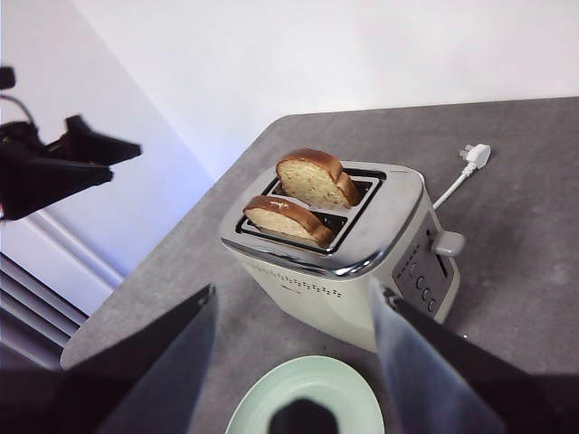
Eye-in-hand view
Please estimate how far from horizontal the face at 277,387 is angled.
38 deg.

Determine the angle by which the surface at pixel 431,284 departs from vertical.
1 deg.

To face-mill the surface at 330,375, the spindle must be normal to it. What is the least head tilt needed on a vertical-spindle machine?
37 deg.

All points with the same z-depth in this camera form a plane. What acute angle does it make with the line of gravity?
34 deg.

